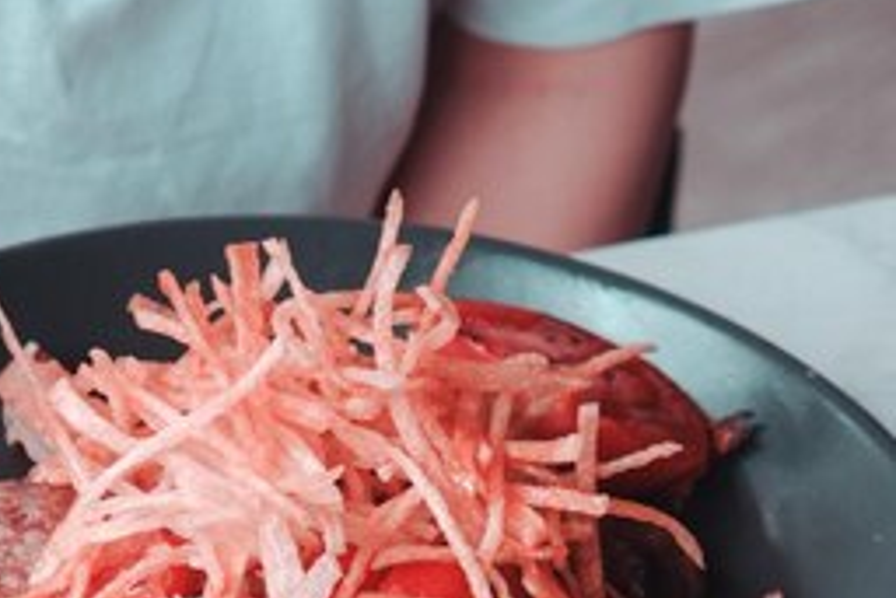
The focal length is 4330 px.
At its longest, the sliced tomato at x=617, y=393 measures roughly 60 millimeters.
